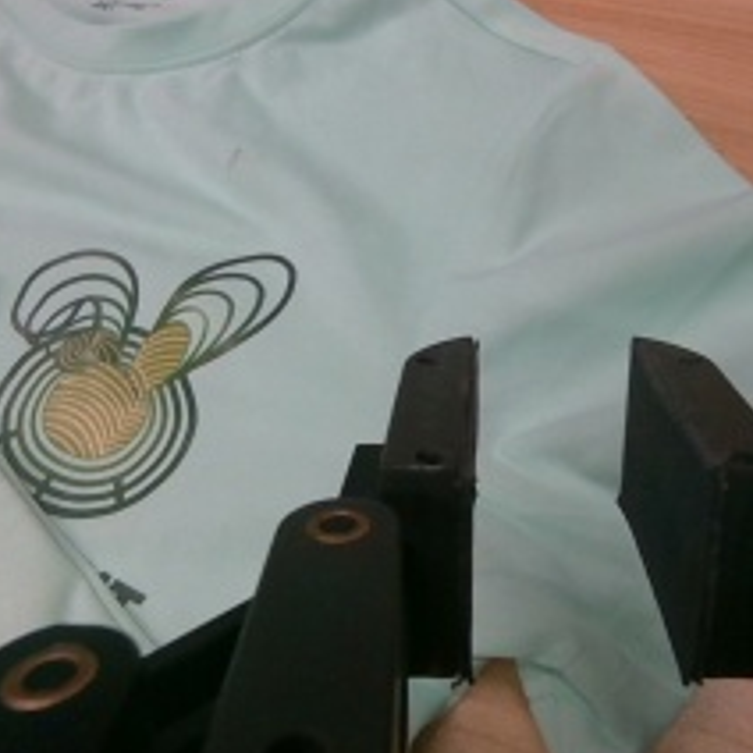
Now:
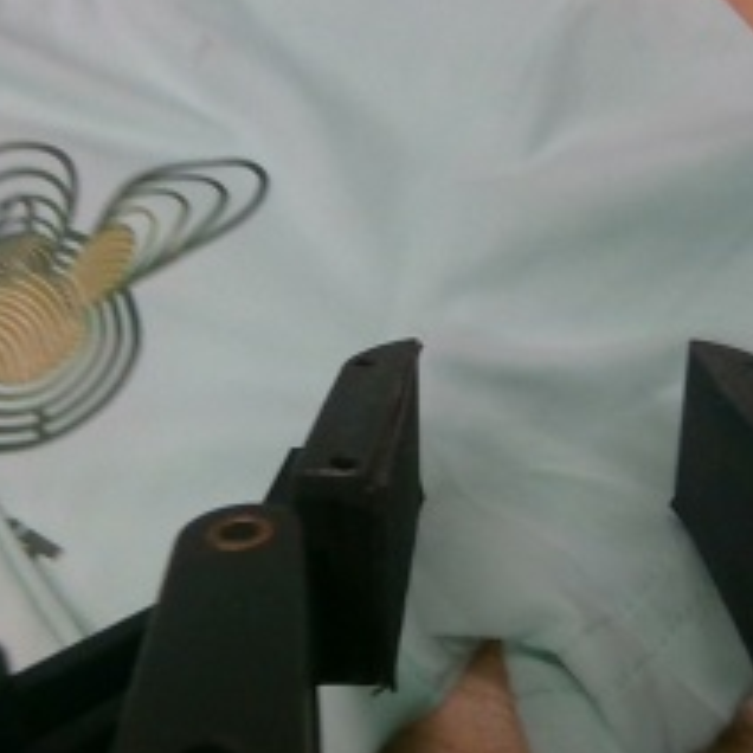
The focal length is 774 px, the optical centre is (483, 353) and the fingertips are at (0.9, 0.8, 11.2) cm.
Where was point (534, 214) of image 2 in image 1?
[519, 303]
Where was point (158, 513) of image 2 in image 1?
[221, 564]
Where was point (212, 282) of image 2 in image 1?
[255, 368]
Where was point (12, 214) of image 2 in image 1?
[82, 313]
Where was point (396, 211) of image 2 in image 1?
[405, 302]
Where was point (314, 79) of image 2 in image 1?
[331, 182]
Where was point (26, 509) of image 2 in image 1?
[114, 564]
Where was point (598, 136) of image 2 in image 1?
[570, 233]
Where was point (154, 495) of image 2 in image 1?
[216, 548]
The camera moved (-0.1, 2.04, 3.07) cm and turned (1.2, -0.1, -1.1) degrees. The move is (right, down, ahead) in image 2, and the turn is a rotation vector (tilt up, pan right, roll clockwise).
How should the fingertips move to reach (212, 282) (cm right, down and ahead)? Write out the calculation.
In image 1: (255, 368)
Lens distortion: small
With the camera's turn undone = (255, 368) rotated by (-1.2, 0.1, 1.1) degrees = (256, 380)
Parallax in y = 380 − 282 = 98 px
Pixels from centre = 380 − 353 = 27 px
Depth = (focal length × move down − pixels from centre × move ahead) / parallax = (774 × 2.04 − 27 × 3.07) / 98 = (1578.96 − 82.89) / 98 = 1496.07 / 98 = 15.3 cm
Right of the camera = (x − centre x) × depth / focal length = (212 − 483) × 15.3 / 774 = -5.4 cm
Down from the camera = (y − centre y) × depth / focal length = (282 − 353) × 15.3 / 774 = -1.4 cm
From the fingertips = (right, down, depth) − fingertips = (-5.4, -1.4, 15.3) − (0.9, 0.8, 11.2) = (-6.3, -2.2, 4.1) cm
Between the fingers? no
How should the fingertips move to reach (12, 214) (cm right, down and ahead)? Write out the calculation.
In image 1: (82, 313)
Lens distortion: small
With the camera's turn undone = (82, 313) rotated by (-1.2, 0.1, 1.1) degrees = (85, 322)
Parallax in y = 322 − 214 = 108 px
Pixels from centre = 322 − 353 = -31 px
Depth = (focal length × move down − pixels from centre × move ahead) / parallax = (774 × 2.04 − (-31) × 3.07) / 108 = (1578.96 − (-95.17)) / 108 = 1674.13 / 108 = 15.5 cm
Right of the camera = (x − centre x) × depth / focal length = (12 − 483) × 15.5 / 774 = -9.4 cm
Down from the camera = (y − centre y) × depth / focal length = (214 − 353) × 15.5 / 774 = -2.8 cm
From the fingertips = (right, down, depth) − fingertips = (-9.4, -2.8, 15.5) − (0.9, 0.8, 11.2) = (-10.3, -3.6, 4.3) cm
Between the fingers? no
